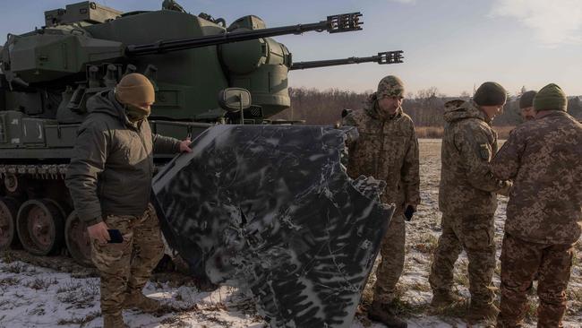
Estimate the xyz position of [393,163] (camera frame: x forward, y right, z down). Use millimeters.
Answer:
(3859, 860, -4)

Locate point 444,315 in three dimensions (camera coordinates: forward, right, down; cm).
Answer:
(403, 134, 132)

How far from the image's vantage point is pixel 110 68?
5824mm

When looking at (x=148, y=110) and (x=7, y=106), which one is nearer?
(x=148, y=110)

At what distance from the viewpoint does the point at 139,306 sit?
12.9ft

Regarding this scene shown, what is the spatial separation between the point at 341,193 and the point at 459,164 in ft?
4.60

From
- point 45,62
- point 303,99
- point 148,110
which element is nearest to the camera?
point 148,110

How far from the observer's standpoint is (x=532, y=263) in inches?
128

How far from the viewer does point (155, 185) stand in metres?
3.61

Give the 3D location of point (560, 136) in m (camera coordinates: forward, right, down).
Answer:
(3.12, 1.82, -0.18)

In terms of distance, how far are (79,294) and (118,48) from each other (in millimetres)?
3181

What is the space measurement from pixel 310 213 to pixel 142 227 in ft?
4.88

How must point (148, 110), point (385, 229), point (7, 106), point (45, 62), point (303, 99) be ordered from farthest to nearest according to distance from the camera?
point (303, 99), point (7, 106), point (45, 62), point (148, 110), point (385, 229)

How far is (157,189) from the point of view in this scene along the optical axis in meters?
3.57

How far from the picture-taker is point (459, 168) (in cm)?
379

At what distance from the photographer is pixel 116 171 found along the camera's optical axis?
3.32m

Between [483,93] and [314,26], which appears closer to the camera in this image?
[483,93]

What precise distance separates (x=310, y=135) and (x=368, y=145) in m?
0.88

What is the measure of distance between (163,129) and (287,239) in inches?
109

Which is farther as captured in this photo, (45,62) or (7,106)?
(7,106)

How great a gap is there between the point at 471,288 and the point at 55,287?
4.13 m

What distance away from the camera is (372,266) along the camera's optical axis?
2.89m

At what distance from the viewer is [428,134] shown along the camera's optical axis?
1590 inches
